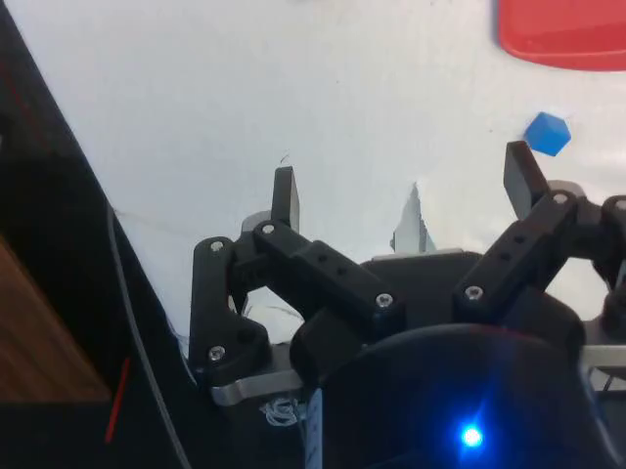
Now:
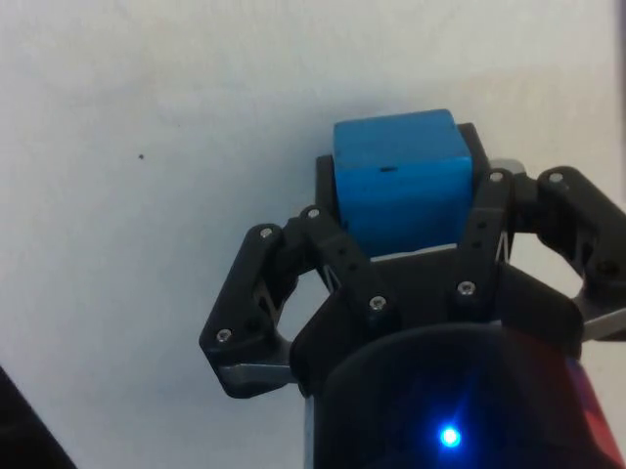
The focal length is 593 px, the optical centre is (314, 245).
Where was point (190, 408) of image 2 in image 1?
out of view
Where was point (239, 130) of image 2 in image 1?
out of view
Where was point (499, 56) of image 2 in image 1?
out of view
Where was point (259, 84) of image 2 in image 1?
out of view
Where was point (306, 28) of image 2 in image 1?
out of view
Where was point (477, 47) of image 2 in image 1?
out of view
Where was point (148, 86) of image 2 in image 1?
out of view
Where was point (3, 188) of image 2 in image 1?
out of view
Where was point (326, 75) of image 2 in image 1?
out of view
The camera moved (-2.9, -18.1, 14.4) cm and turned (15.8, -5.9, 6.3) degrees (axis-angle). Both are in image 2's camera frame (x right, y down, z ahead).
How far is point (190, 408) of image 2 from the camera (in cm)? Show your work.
Same point in image 1: out of view, so can't triangulate
Estimated depth ≈ 44.6 cm
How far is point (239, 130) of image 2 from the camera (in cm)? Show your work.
Same point in image 1: out of view, so can't triangulate
Estimated depth ≈ 32.4 cm
